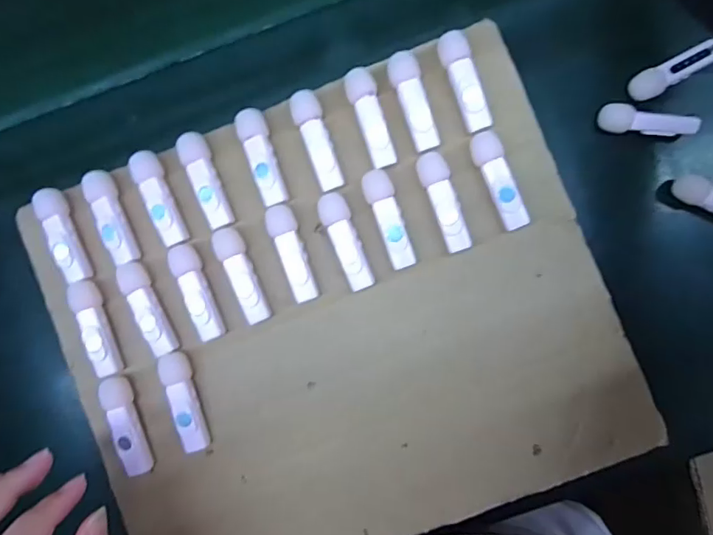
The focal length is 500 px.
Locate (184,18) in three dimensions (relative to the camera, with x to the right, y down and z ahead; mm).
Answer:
(-142, -206, 408)

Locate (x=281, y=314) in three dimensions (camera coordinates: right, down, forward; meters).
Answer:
(-0.050, 0.032, 0.332)

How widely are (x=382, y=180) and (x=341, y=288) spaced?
0.249 ft

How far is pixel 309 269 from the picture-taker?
1.061 ft

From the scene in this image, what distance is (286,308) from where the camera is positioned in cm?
33.3

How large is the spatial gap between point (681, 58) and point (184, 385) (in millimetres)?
409

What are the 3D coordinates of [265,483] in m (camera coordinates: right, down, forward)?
(-0.060, 0.143, 0.327)

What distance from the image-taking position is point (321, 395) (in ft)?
1.082

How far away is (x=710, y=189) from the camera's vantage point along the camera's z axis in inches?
13.80

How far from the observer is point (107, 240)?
322 mm

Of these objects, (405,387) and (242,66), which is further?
(242,66)

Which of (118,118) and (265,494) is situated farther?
(118,118)

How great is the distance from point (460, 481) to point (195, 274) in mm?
218

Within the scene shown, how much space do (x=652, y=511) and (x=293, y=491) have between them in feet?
1.163

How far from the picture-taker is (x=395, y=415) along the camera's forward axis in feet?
1.069

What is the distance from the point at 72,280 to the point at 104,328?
0.038 metres

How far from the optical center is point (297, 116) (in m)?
0.322

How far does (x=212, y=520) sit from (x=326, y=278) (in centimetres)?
17.7

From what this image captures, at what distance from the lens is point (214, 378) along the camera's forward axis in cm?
33.3

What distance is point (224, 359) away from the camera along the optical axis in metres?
0.332
